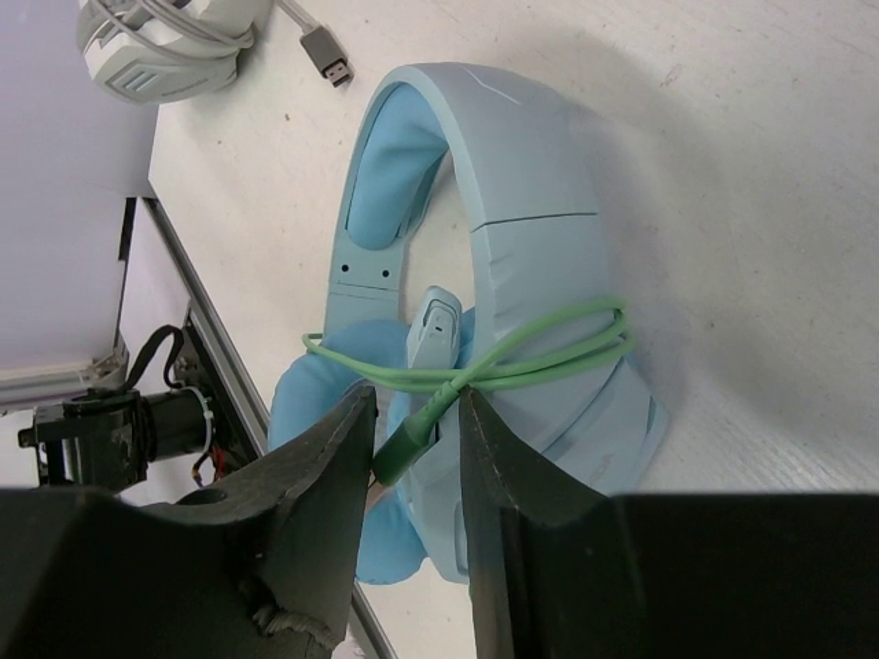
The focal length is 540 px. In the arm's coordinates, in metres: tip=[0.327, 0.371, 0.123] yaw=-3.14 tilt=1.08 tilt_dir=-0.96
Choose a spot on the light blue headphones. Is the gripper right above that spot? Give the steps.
Light blue headphones: at (522, 206)
Going straight down, the gripper lands at: (429, 395)
Offset right in the picture ≈ 0.020 m
Offset up in the picture ≈ 0.052 m
Picture right, in the arm's axes = (cos(yaw), sin(yaw)) = (cos(-3.14), sin(-3.14)) = (-1.000, -0.002)
Picture up, in the arm's axes = (-sin(yaw), cos(yaw)) = (0.002, -1.000)
Move = offset right × picture right + offset up × picture up = 0.020 × (-1.000, -0.002) + 0.052 × (0.002, -1.000) = (-0.020, -0.052) m
New position = tip + move = (0.327, 0.371) + (-0.020, -0.052) = (0.307, 0.319) m
Length of the move = √((-0.020)² + (-0.052)²) = 0.056 m
Lined up (within 0.02 m)? 0.056 ≥ 0.02, so no
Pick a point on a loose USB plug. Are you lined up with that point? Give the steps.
Loose USB plug: at (327, 56)
Going straight down, the gripper lands at: (429, 395)
Offset right in the picture ≈ -0.177 m
Offset up in the picture ≈ 0.169 m
Picture right, in the arm's axes = (cos(yaw), sin(yaw)) = (cos(-3.14), sin(-3.14)) = (-1.000, -0.002)
Picture up, in the arm's axes = (-sin(yaw), cos(yaw)) = (0.002, -1.000)
Move = offset right × picture right + offset up × picture up = -0.177 × (-1.000, -0.002) + 0.169 × (0.002, -1.000) = (0.177, -0.169) m
New position = tip + move = (0.327, 0.371) + (0.177, -0.169) = (0.504, 0.202) m
Length of the move = √(0.177² + (-0.169)²) = 0.245 m
Lined up (within 0.02 m)? 0.245 ≥ 0.02, so no
